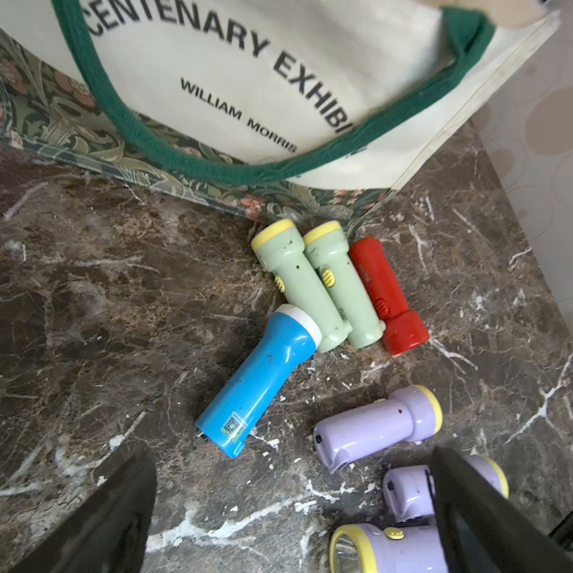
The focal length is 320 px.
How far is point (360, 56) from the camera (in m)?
0.164
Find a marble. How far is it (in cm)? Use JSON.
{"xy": [55, 305], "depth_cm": 23.5}
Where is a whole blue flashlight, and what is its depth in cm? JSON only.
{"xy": [288, 344], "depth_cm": 26.0}
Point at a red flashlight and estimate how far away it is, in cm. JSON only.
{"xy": [406, 335], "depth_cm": 32.4}
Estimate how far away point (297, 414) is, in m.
0.288
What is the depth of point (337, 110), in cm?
19.3
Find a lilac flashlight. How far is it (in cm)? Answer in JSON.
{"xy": [361, 430], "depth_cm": 26.9}
